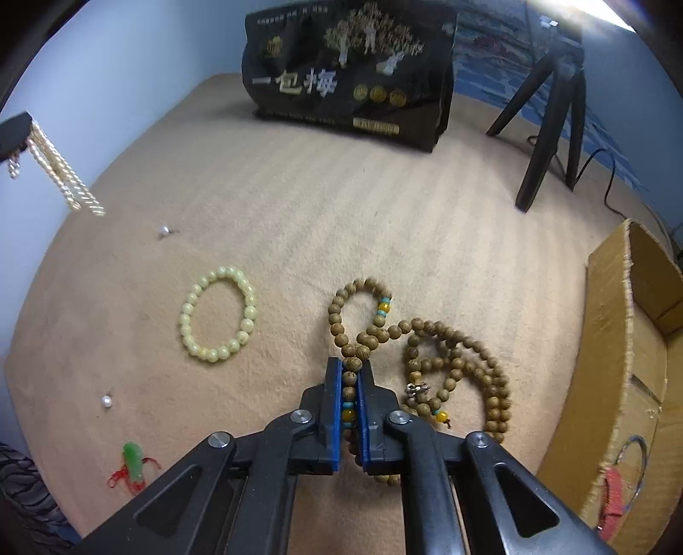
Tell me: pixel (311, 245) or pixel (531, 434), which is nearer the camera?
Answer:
Pixel (531, 434).
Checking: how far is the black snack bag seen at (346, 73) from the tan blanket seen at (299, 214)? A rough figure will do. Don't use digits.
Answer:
One hundred fifty-six millimetres.
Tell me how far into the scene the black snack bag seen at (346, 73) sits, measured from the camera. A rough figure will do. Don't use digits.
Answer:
One hundred eighty-two millimetres.
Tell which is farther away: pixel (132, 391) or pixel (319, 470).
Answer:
Pixel (132, 391).
